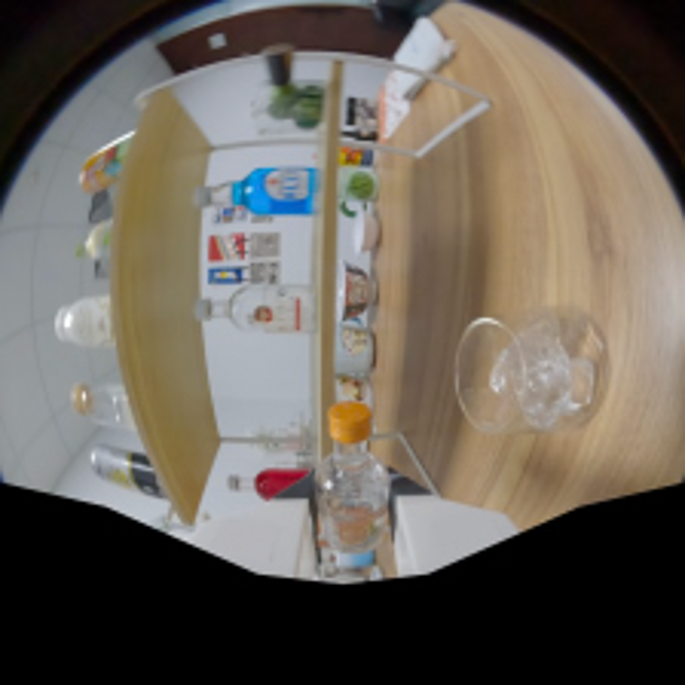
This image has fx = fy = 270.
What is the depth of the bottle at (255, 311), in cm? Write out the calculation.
Actual size ≈ 3.2 cm
Edge pixels: (255, 285), (255, 328)
Size in pixels = 328 − 285 = 43 px
Distance = focal length × actual size ÷ size in pixels = 270 × 3.2 ÷ 43 = 20.1 cm
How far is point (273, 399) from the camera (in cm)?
216.0
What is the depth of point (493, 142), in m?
0.166
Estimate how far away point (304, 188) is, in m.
0.162
